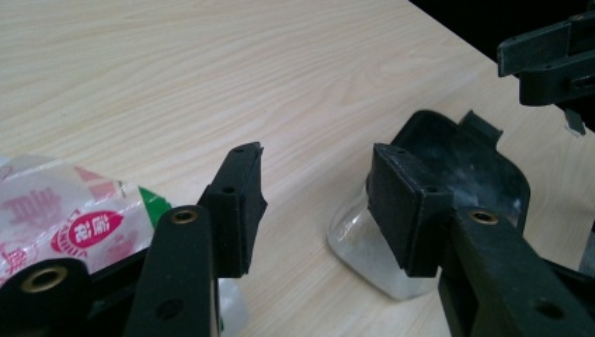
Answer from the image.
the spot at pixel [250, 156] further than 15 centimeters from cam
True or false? False
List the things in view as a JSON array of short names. ["plastic bag with pink print", "clear container with black top", "black gripper jaws", "light wood-grain table", "black mechanical part at upper right"]
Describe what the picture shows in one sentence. Black gripper jaws reach over a light wood-grain table holding a printed plastic bag on the left and a clear container with a black top on the right.
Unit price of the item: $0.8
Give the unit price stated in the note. $0.8
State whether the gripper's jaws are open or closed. Open
